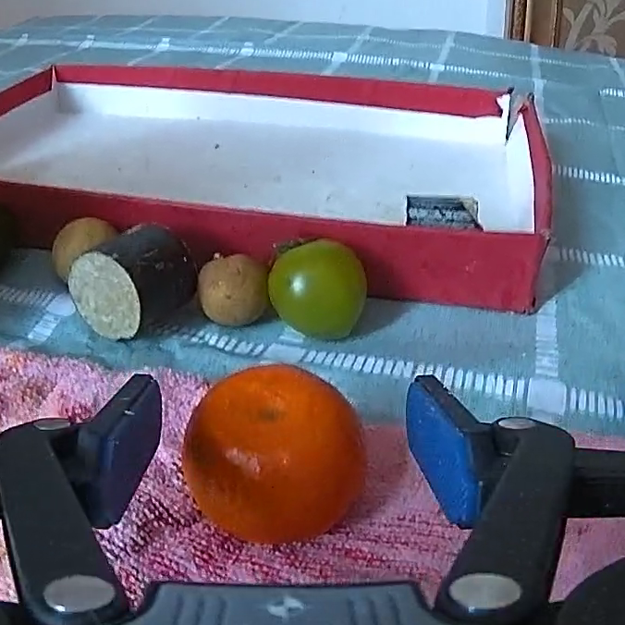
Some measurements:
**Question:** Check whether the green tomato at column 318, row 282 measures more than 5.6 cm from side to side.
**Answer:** No

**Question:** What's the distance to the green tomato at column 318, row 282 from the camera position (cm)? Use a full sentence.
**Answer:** Along the camera's viewing axis, the green tomato at column 318, row 282 is 23.2 cm out.

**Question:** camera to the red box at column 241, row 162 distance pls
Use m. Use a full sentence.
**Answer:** From the viewpoint of this photo, the red box at column 241, row 162 is 0.380 m away.

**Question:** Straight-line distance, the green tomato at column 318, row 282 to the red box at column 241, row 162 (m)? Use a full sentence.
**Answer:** In the real scene, the green tomato at column 318, row 282 and the red box at column 241, row 162 are separated by 0.161 m, point to point.

